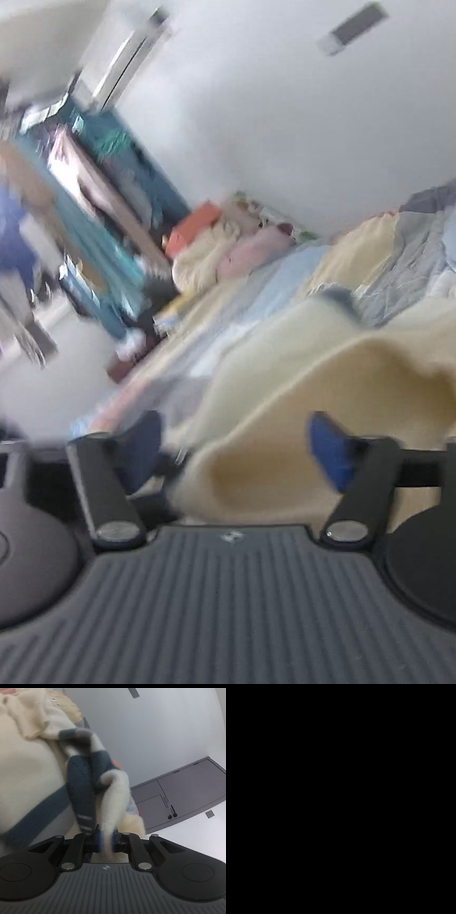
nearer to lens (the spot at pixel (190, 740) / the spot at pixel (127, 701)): The spot at pixel (127, 701).
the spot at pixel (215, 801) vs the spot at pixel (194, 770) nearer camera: The spot at pixel (215, 801).
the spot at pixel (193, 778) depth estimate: 1.67 m.
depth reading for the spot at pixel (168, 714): 1.42 m.
